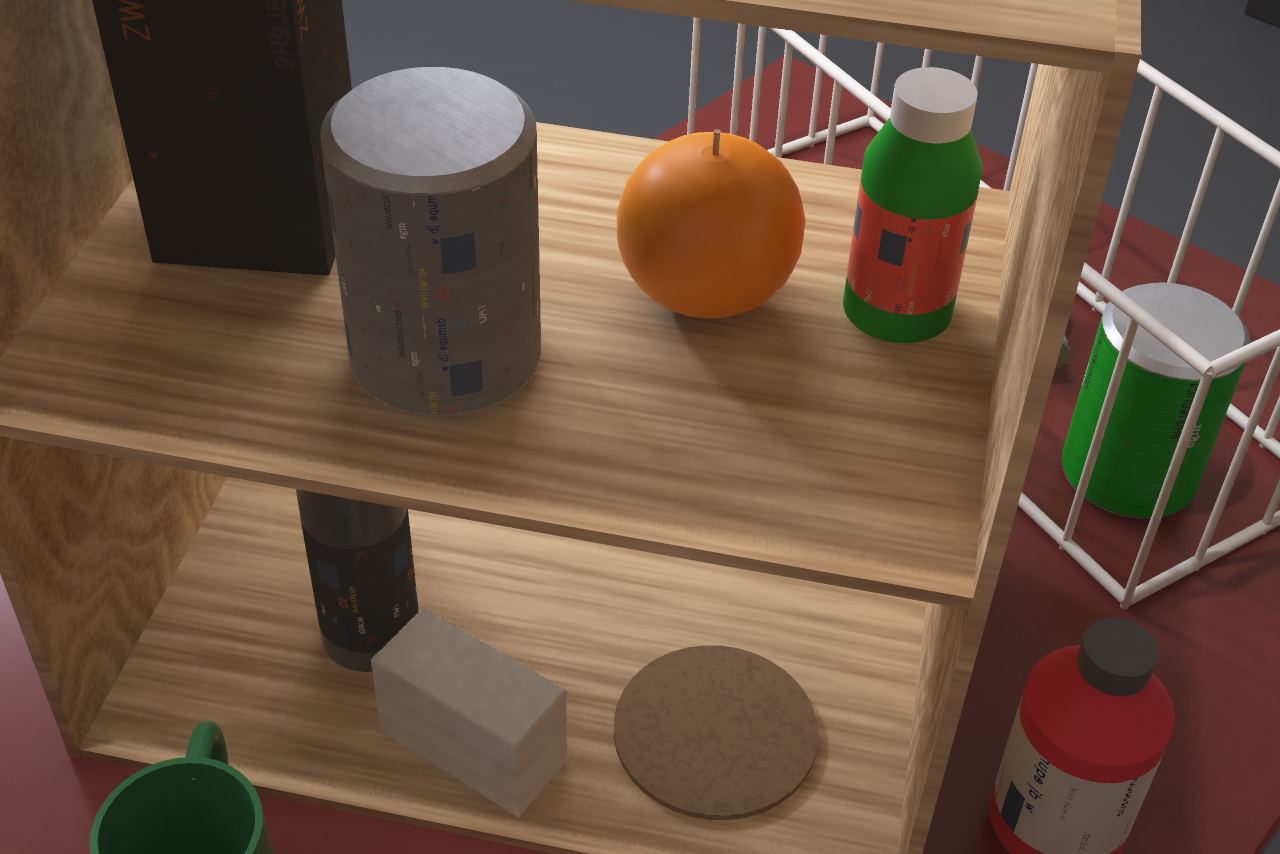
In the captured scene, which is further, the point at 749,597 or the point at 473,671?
the point at 749,597

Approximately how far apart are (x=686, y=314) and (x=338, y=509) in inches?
7.30

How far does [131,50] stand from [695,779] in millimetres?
395

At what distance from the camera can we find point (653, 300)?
67.1 cm

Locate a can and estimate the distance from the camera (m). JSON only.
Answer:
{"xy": [436, 238], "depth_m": 0.555}

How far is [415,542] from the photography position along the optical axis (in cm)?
85.7

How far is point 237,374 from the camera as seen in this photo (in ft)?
2.076

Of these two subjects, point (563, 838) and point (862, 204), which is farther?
point (563, 838)

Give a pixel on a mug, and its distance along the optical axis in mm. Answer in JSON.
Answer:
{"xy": [184, 806], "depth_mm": 692}

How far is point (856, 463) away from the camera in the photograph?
60.7 cm

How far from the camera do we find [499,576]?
0.842 meters

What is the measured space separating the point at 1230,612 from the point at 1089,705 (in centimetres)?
21.2

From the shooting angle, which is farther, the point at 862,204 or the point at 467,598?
the point at 467,598

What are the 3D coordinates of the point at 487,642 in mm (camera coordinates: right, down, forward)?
(-75, 106, 812)

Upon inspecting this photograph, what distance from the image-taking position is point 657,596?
836 millimetres

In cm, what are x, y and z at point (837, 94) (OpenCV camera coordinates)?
(10.8, -18.2, 90.3)

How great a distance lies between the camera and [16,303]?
0.641 metres

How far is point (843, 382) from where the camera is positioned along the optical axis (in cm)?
63.9

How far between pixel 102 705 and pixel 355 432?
0.847 ft
